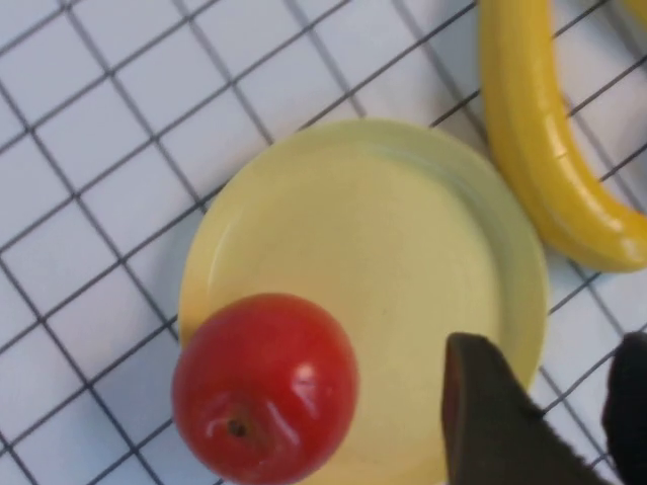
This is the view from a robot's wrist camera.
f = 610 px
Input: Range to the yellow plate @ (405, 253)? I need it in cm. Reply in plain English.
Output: The yellow plate @ (405, 253) appears at a camera distance of 34.2 centimetres.
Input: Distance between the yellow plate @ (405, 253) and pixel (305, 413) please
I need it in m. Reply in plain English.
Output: The distance separating the yellow plate @ (405, 253) and pixel (305, 413) is roughly 0.122 metres.
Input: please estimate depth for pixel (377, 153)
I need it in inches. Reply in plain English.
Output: Along the camera's viewing axis, pixel (377, 153) is 13.3 inches out.
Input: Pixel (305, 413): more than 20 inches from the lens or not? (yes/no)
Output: No.
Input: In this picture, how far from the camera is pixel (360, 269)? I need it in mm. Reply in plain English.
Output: The distance between the lens and pixel (360, 269) is 341 millimetres.
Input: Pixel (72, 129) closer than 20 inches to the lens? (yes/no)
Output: Yes.
